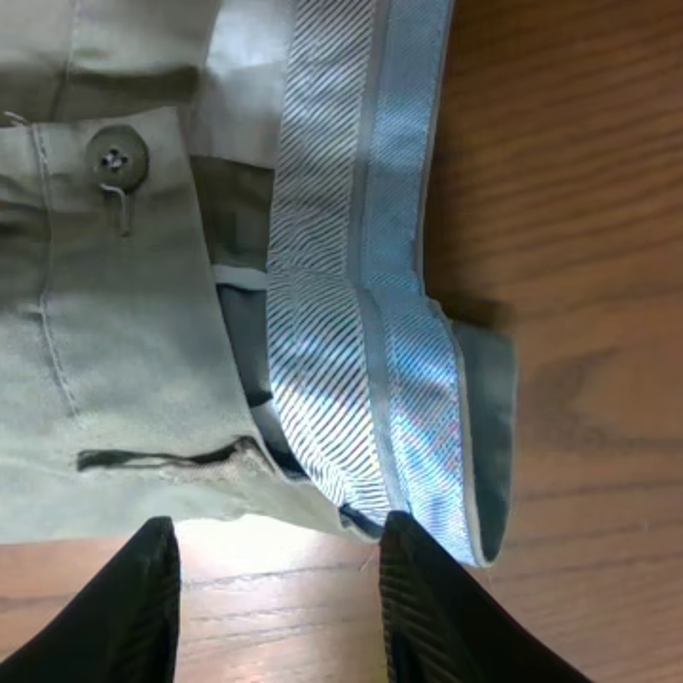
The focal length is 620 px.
Prompt: Which way — right or left — should the gripper move to back off from the button seen at (118, 154)? Return JSON.
Response: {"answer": "right"}

Prompt: Quick one: left or right to back the gripper off from the fabric seen at (8, 353)? Return JSON.
Response: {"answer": "right"}

Prompt: Image question: is the fabric seen at (8, 353) up or down from the button seen at (118, 154)? Return JSON.
Response: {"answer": "down"}

